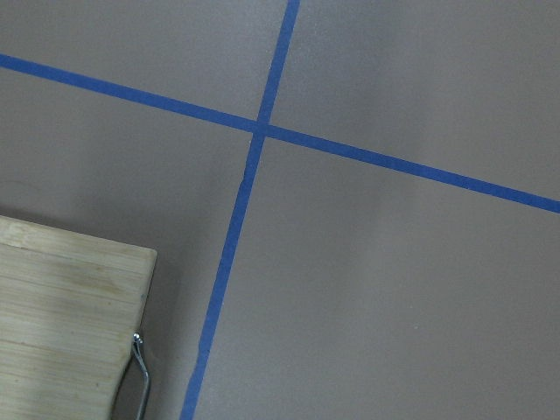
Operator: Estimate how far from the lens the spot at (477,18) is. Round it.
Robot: 35 centimetres.
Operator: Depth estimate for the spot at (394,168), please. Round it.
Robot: 34 centimetres.
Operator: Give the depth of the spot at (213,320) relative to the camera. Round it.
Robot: 32 centimetres.
